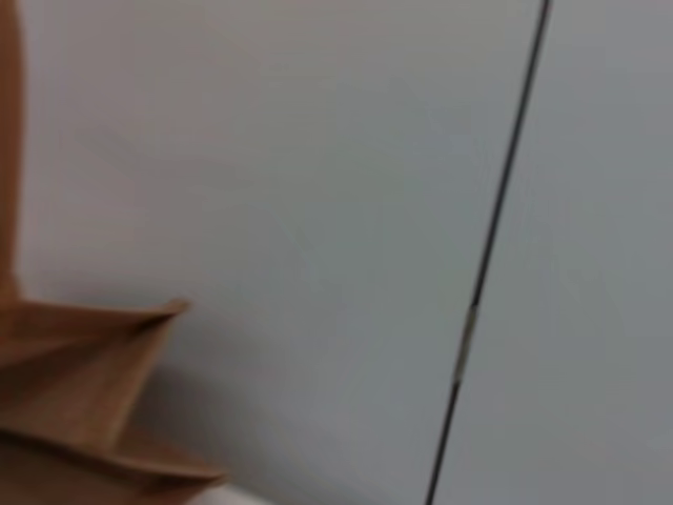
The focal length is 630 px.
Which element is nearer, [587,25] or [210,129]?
[587,25]

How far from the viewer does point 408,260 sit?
1.147 feet

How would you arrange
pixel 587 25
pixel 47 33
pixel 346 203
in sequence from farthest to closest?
1. pixel 47 33
2. pixel 346 203
3. pixel 587 25

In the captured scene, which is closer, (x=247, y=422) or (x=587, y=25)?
(x=587, y=25)

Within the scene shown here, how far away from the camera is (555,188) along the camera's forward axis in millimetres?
310

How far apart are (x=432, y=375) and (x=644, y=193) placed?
0.476 ft

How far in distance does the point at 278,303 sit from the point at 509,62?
7.61 inches

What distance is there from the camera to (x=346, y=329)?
1.238 ft

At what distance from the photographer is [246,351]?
41.6 centimetres

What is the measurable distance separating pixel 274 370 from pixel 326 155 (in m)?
0.145

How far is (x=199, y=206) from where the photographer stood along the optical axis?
0.405 meters

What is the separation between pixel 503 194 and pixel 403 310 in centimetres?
8.6

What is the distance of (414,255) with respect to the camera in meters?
0.347

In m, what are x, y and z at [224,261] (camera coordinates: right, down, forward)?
(-0.076, 0.005, 0.408)

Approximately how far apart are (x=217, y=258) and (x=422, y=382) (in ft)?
0.498

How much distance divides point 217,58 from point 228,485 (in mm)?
284

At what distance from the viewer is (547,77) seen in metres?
0.301

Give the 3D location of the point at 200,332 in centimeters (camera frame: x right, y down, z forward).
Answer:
(-9.7, 5.3, 43.1)

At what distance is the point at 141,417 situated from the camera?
47.3 centimetres

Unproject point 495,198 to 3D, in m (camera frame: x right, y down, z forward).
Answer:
(0.077, -0.028, 0.323)

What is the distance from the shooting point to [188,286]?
426mm

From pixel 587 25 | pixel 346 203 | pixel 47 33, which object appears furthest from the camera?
pixel 47 33
